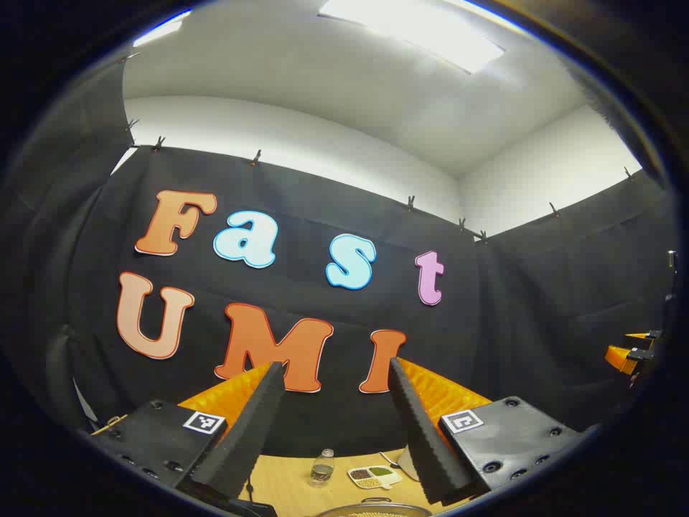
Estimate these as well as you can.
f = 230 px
[request] Which of these is closer to the viewer: the spot at pixel column 521, row 332 or the spot at pixel column 216, row 309? Reply in plain English.
[reply] Pretty sure it's the spot at pixel column 216, row 309.
[request] What's the depth of the spot at pixel column 509, row 270 in this frame? No need to be exact. Reply in plain English.
[reply] 836 millimeters, roughly.
[request] between the spot at pixel column 376, row 261 and the spot at pixel column 244, row 324 which is further from camera
Reply in plain English.
[reply] It's the spot at pixel column 376, row 261.
[request] what is distance of the spot at pixel column 293, row 317 to the camera
No need to be exact. Reply in plain English.
[reply] About 659 millimeters.
